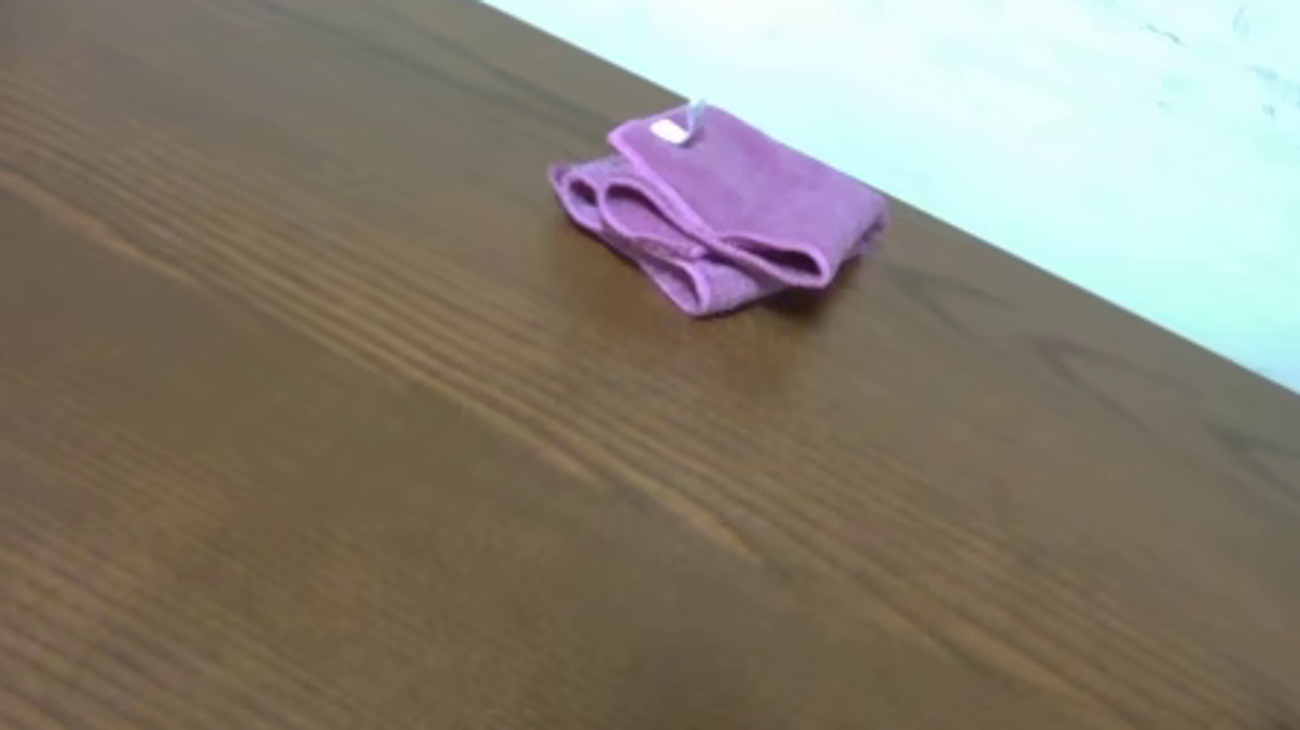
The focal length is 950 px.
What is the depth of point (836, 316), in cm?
46.8
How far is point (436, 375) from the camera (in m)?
0.344
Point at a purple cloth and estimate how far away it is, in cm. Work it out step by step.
Position in the image: (737, 220)
Edge pixels: (603, 158), (830, 277)
Apparent span = sqrt((830 - 603)^2 + (277 - 158)^2) = 256 px
True span ≈ 11.8 cm
Depth = focal length * true span / apparent span = 950 * 11.8 / 256 = 43.8 cm
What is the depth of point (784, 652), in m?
0.305
